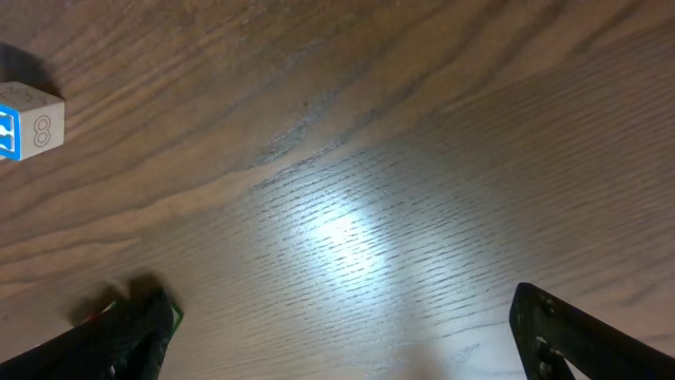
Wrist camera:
What is the depth value of the spot at <64, 58> in inches? Just the number. -> 7.4
What is the depth value of the spot at <403, 208> in inches? Just the number. -> 8.4
What is the depth value of the spot at <533, 329> in inches? Just the number. -> 3.2
What is the depth value of the spot at <580, 264> in inches? Just the number. -> 8.7
What is the depth value of the spot at <589, 337> in inches? Just the number. -> 2.6
What is the depth value of the spot at <349, 133> in inches? Just the number. -> 7.7
How far off is the spot at <105, 149> from whoever took this picture in inches? Just the number. -> 8.3
Quick check: how far is the spot at <533, 329> from the spot at <64, 58> in inches? Just the number. -> 9.8
